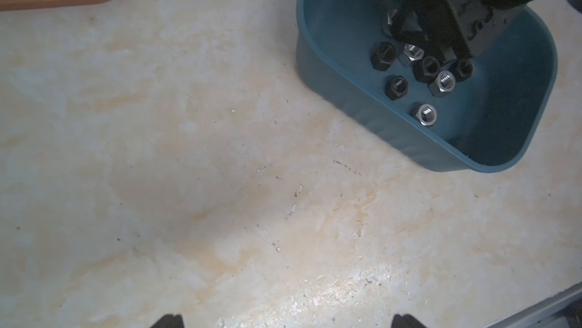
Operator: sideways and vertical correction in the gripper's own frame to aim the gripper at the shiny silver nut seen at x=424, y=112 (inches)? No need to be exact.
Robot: right 7 inches and up 2 inches
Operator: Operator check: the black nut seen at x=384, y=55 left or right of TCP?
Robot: right
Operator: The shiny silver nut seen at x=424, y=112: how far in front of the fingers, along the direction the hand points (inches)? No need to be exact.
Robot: 8 inches
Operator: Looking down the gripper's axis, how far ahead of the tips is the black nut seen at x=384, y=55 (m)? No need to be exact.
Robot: 0.23 meters
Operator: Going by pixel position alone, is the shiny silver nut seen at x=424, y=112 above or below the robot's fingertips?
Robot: above
